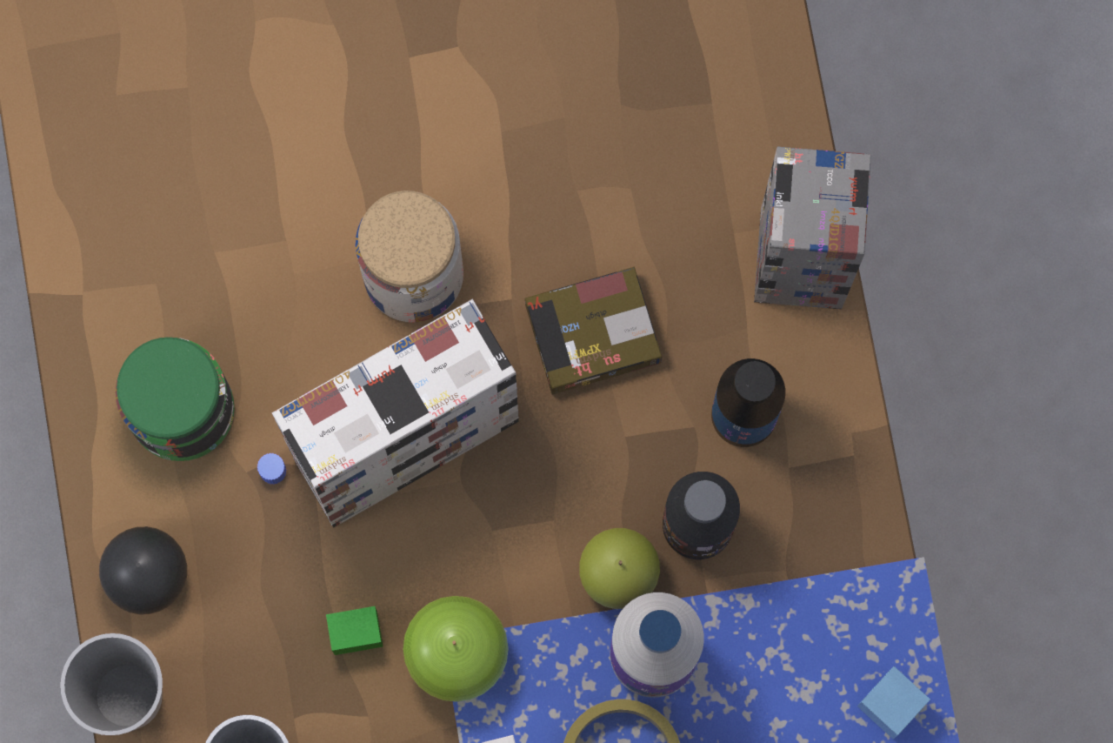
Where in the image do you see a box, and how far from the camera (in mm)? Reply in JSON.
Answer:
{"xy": [812, 227], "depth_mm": 2437}

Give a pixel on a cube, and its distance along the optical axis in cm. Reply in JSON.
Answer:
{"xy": [893, 702], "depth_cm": 253.2}

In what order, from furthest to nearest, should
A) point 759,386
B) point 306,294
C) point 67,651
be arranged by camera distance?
1. point 67,651
2. point 306,294
3. point 759,386

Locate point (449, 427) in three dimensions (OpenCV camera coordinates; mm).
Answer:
(-79, 41, 2466)

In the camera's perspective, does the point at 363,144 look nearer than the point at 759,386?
No

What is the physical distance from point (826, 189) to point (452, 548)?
0.414 m

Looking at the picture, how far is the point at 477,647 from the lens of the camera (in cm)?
250.6

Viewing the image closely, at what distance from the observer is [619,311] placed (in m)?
2.599

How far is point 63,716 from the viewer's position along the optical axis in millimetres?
3414

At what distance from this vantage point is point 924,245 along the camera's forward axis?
11.500ft

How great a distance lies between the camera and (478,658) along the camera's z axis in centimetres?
250.6

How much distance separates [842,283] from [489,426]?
28.9 centimetres

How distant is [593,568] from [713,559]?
108 mm

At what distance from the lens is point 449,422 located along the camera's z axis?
8.030 feet

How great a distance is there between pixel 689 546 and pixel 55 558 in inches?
43.42

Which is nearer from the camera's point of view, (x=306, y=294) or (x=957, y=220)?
(x=306, y=294)

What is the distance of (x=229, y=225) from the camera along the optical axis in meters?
2.640

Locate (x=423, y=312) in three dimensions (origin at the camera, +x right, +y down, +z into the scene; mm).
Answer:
(-102, -45, 2590)

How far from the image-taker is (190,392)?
8.245ft
